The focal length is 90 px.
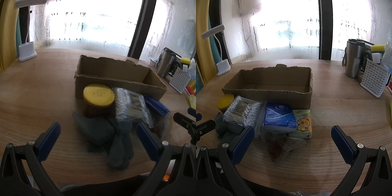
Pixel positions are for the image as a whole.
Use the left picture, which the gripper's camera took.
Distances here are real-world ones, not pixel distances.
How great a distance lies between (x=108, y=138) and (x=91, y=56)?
413 millimetres

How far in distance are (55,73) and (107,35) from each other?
44.0 cm

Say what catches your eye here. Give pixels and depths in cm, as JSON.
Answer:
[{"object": "yellow-lidded jar", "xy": [98, 96], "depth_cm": 16.4}]

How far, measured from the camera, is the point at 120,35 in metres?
0.504

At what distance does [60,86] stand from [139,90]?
21.0 centimetres

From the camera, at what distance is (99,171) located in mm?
123

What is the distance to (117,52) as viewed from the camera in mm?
599

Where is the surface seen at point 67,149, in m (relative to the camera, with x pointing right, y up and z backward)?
(-0.055, -0.093, -0.141)

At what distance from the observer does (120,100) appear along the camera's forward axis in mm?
165

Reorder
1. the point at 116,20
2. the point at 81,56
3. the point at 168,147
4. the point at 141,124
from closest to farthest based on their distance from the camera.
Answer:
the point at 168,147
the point at 141,124
the point at 81,56
the point at 116,20

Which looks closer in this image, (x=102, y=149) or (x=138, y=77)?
(x=102, y=149)

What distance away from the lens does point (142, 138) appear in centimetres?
8.9

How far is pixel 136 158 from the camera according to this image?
0.476 feet

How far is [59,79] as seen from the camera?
26.7 centimetres

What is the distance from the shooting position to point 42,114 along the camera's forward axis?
177 mm

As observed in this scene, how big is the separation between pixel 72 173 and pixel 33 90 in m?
0.226

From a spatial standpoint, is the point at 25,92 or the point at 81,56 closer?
the point at 25,92

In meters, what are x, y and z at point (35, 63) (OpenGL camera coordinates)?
(-0.270, 0.150, -0.320)
